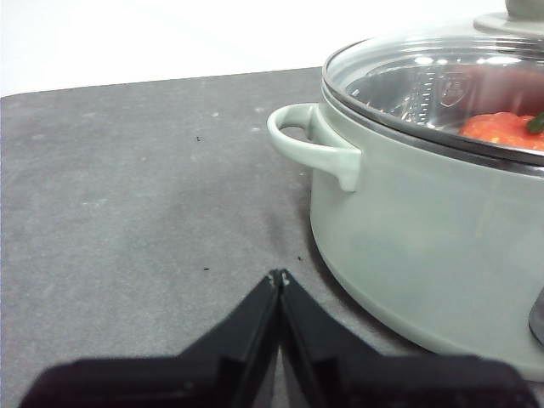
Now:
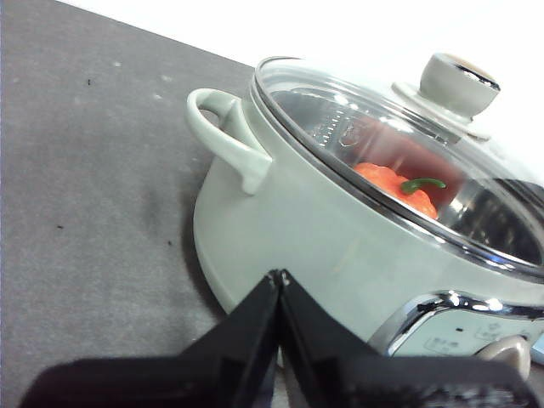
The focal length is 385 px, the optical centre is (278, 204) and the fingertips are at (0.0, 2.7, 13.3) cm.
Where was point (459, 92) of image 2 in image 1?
out of view
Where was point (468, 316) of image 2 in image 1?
out of view
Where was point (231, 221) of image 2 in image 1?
[343, 222]
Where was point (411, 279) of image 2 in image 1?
out of view
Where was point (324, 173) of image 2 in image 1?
[422, 148]
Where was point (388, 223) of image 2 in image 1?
[520, 177]
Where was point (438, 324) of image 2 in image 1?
out of view
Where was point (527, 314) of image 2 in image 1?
out of view
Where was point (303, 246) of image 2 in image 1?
[423, 228]
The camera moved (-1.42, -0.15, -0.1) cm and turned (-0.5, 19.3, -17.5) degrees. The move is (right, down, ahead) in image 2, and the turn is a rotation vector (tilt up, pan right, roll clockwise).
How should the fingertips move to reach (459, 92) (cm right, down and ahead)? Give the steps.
In image 1: out of view, so can't triangulate
Estimated depth ≈ 22.7 cm
Right of the camera = (x - centre x) * depth / focal length = (459 - 278) * 22.7 / 385 = 10.7 cm
Down from the camera = (y - centre y) * depth / focal length = (92 - 204) * 22.7 / 385 = -6.6 cm
From the fingertips = (right, down, depth) - fingertips = (10.7, -6.6, 22.7) - (0.0, 2.7, 13.3) = (10.7, -9.3, 9.4) cm
Between the fingers? no
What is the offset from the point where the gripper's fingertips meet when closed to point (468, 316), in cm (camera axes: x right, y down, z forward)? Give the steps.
In image 1: out of view, so can't triangulate
Estimated depth ≈ 17.9 cm
Right of the camera = (x - centre x) * depth / focal length = (468 - 278) * 17.9 / 385 = 8.8 cm
Down from the camera = (y - centre y) * depth / focal length = (316 - 204) * 17.9 / 385 = 5.2 cm
From the fingertips = (right, down, depth) - fingertips = (8.8, 5.2, 17.9) - (0.0, 2.7, 13.3) = (8.8, 2.5, 4.6) cm
Between the fingers? no
